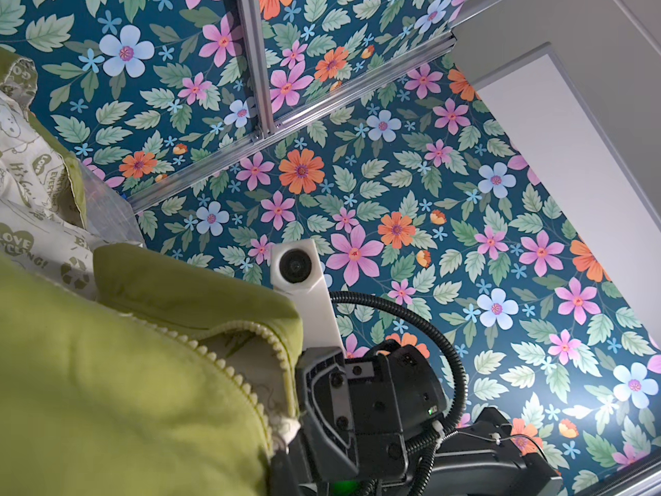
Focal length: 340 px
Input: Length of the straight line joining the surface at (229, 241) and the surface at (203, 169) in millimeters? A rough figure will do.
Output: 189
Input: Depth order question: does the surface at (654, 351) come after the surface at (343, 24) going away from the camera? Reply YES or NO.
Output: YES
Input: What's the depth to the surface at (229, 241) in millimeters? A rough figure will do.
Output: 849
Input: Which is the more faraway one, the surface at (261, 122) or the surface at (659, 249)?
Output: surface at (659, 249)
Input: the camera and the surface at (560, 193) more than 2000 mm apart? Reply YES or NO.
Output: NO
Input: Work out how far the surface at (203, 169) is from the camera's viewpoint. In millimeters, please. A rough figure will do.
Output: 859
